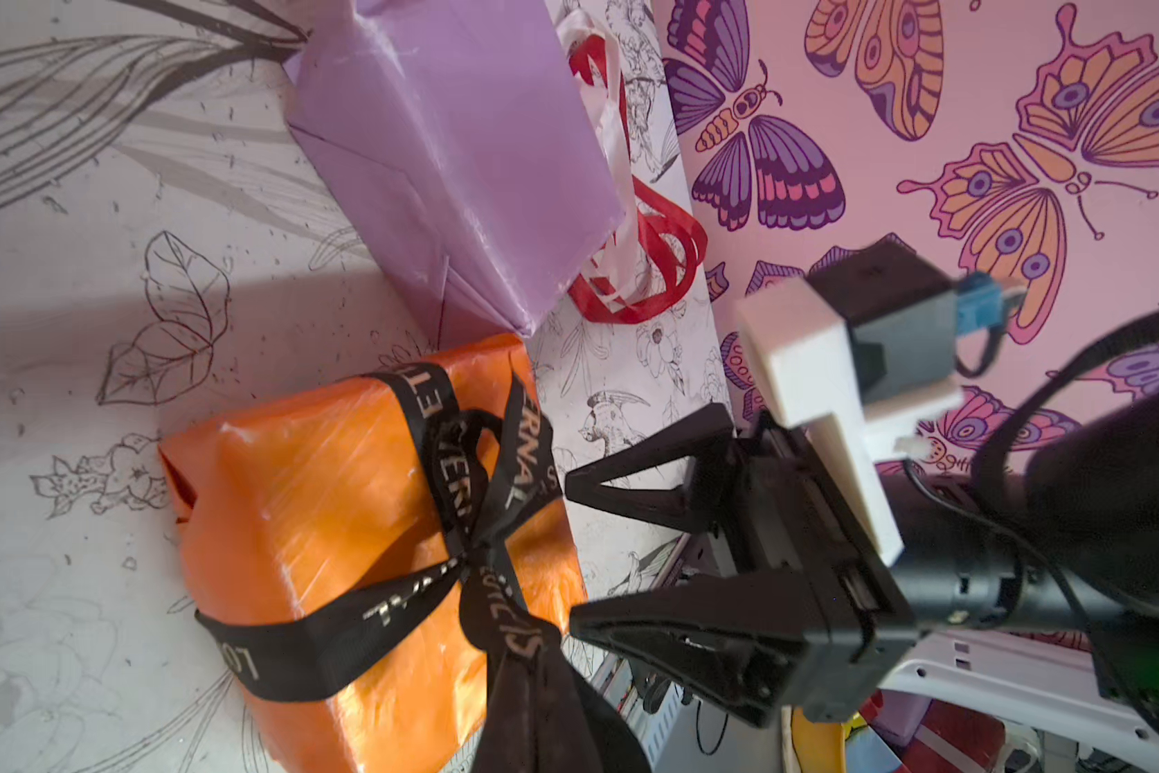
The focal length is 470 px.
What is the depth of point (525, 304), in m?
0.222
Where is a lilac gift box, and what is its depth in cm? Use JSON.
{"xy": [437, 116], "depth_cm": 19.0}
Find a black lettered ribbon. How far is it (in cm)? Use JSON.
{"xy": [298, 659], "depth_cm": 13.9}
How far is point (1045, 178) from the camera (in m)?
0.433
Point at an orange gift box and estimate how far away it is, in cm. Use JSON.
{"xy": [307, 517], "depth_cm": 13.9}
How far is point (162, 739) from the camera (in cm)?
17.3
